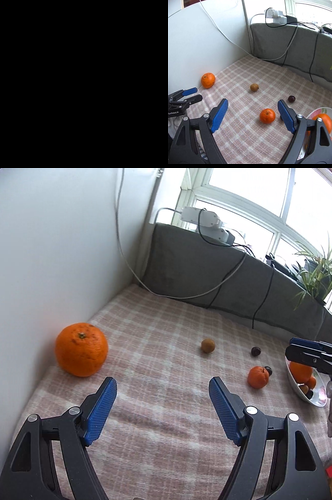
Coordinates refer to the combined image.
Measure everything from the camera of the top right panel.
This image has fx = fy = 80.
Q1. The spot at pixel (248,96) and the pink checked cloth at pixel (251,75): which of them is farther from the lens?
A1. The pink checked cloth at pixel (251,75).

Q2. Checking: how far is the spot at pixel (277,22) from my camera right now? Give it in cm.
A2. About 25 centimetres.

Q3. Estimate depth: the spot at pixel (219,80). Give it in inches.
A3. About 14 inches.

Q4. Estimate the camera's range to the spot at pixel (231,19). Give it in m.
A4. About 0.29 metres.

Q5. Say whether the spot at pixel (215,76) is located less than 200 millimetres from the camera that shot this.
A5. No.

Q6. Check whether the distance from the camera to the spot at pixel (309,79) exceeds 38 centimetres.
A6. No.

